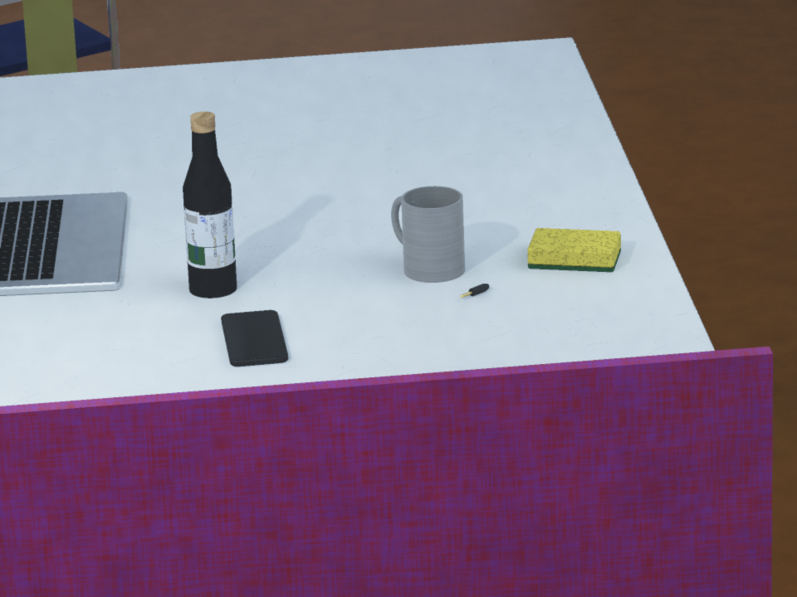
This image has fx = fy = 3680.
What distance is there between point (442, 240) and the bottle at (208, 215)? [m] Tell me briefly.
approx 0.29m
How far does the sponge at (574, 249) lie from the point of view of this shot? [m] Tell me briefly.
It's 4.59m away.
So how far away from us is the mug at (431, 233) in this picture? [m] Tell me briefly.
Around 4.56m.
